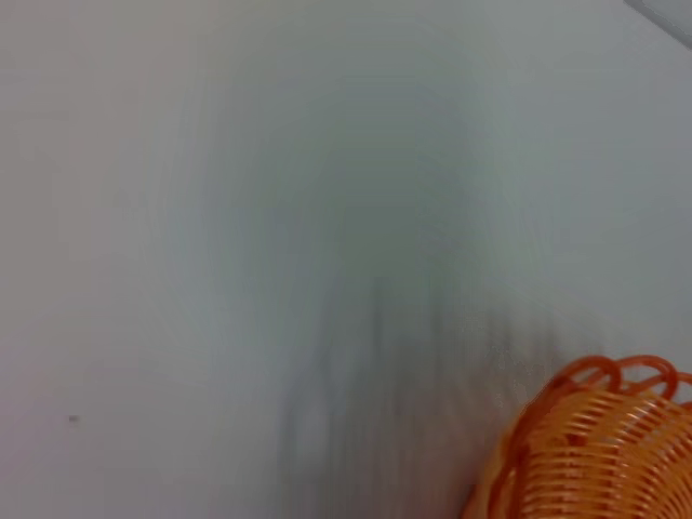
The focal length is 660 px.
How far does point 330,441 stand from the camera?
18.6 centimetres

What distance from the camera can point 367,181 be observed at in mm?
220

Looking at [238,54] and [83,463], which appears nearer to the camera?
[83,463]

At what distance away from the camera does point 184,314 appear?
0.170m

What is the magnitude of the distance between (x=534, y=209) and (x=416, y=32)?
0.085 meters

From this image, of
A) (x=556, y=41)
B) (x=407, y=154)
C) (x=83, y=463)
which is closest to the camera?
(x=83, y=463)

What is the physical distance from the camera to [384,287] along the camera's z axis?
0.214 meters

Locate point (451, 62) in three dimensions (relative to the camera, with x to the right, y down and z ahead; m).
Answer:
(0.045, -0.080, 0.263)

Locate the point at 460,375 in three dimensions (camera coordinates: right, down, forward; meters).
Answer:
(0.041, 0.038, 0.222)

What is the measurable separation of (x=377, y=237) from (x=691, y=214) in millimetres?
221

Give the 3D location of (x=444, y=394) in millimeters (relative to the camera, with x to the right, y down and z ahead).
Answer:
(35, 43, 215)

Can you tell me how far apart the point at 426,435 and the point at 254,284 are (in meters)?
0.073

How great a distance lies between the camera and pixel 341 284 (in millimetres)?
203

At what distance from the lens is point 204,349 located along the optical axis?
0.171 metres

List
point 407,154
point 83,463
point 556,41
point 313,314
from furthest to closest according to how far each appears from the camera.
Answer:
point 556,41 → point 407,154 → point 313,314 → point 83,463

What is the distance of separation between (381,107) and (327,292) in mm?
74

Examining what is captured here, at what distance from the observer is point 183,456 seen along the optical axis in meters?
0.159

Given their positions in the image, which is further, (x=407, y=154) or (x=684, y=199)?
(x=684, y=199)

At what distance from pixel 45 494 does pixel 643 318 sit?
0.257 metres

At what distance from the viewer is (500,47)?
286 mm

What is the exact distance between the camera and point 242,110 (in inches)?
7.75

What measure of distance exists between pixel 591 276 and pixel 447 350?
0.099 meters

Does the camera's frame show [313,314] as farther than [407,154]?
No
